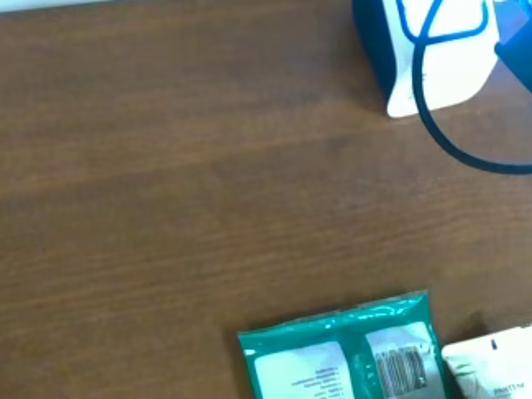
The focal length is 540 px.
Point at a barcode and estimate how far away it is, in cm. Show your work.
Position in the image: (401, 370)
Opposite edges: (396, 349), (407, 392)
Span in pixels = √((407 - 396)² + (392 - 349)²) = 44 px
Real span ≈ 3.0 cm
Depth = focal length × real span / span in pixels = 540 × 3.0 / 44 = 36.8 cm
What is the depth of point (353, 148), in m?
0.43
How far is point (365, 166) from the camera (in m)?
0.43
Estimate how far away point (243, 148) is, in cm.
41.3
